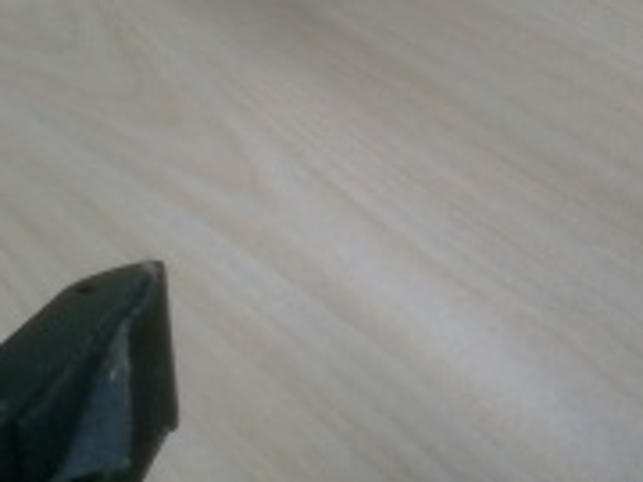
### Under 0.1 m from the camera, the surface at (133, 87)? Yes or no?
No.

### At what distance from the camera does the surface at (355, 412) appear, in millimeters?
140 mm.

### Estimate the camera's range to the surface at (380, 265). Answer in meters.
0.15 m.

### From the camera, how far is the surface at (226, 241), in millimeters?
167 mm.

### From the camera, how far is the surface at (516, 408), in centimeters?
13 cm.

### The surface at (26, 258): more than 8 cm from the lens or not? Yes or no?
Yes.

